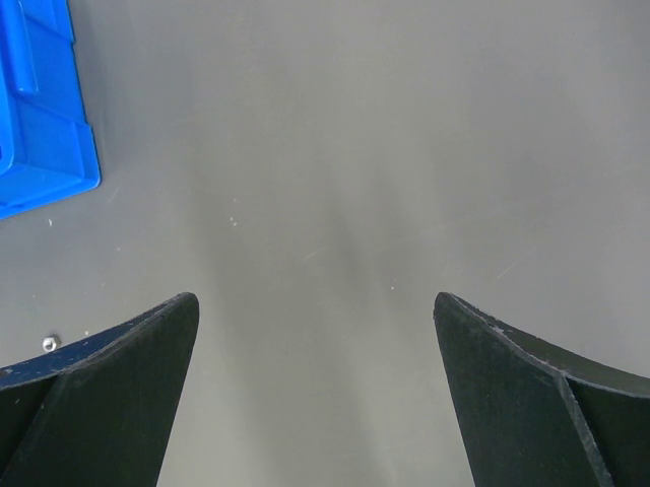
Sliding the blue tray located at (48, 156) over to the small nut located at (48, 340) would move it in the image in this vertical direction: down.
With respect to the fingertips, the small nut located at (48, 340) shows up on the left side of the frame.
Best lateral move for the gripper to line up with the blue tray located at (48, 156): left.
